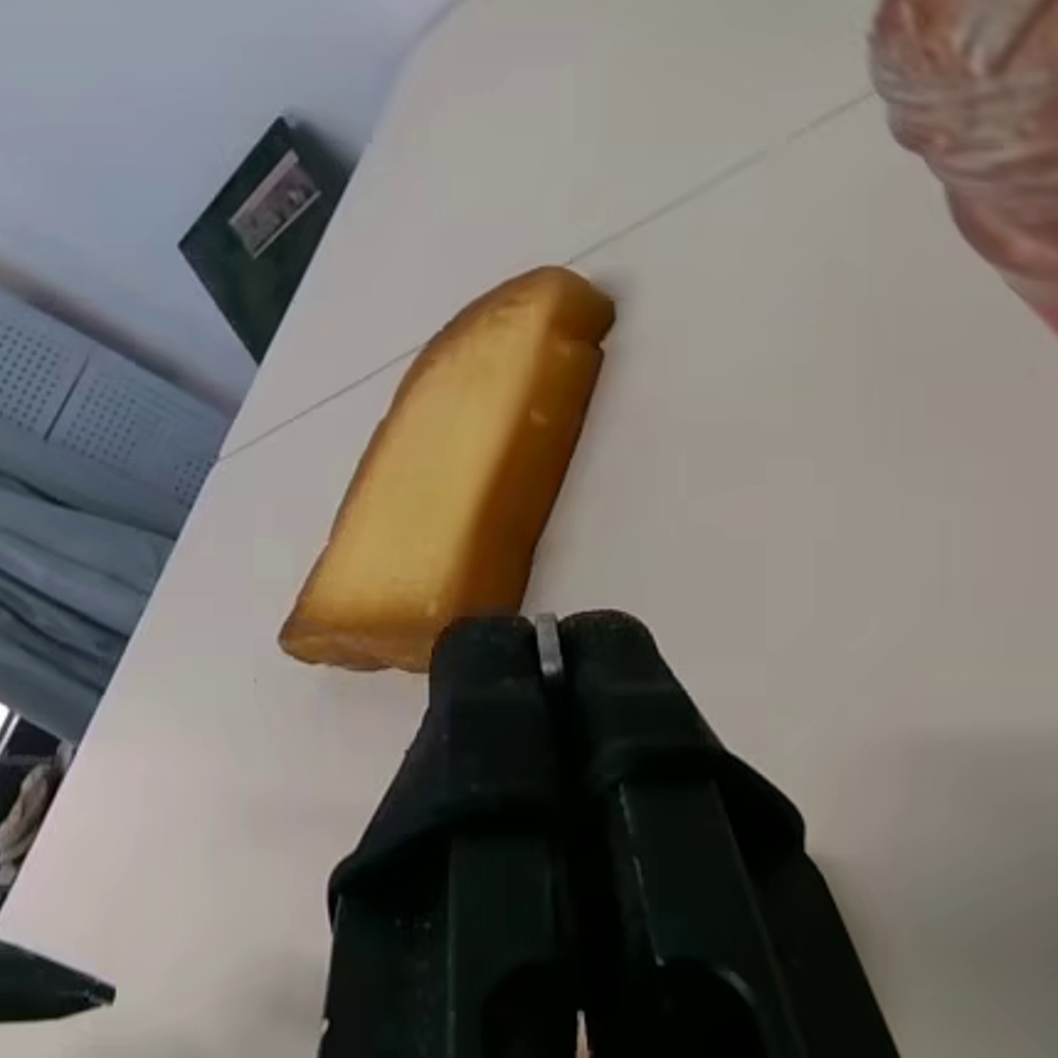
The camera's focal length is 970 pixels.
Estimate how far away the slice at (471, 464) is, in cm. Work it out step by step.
Physical size ≈ 13.9 cm
Endpoints: (377, 667), (563, 270)
Apparent size = √((563 - 377)² + (667 - 270)²) = 438 px
Distance from the camera = focal length · physical size / apparent size = 970 · 13.9 / 438 = 30.8 cm
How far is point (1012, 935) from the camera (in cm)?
12.9
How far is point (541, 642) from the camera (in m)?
0.09
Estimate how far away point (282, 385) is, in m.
0.62
